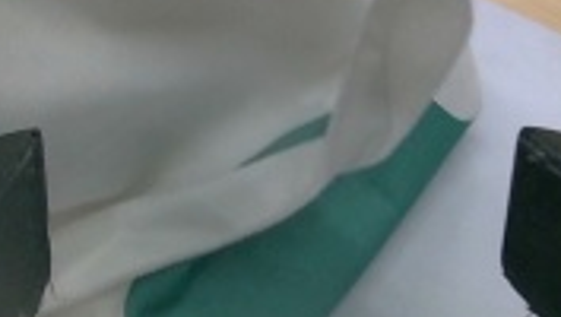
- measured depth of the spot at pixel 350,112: 16.4 cm
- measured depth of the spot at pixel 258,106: 18.4 cm
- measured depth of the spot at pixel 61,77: 14.3 cm
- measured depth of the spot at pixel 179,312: 18.7 cm
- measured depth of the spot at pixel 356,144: 16.8 cm
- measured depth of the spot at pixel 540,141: 9.6 cm
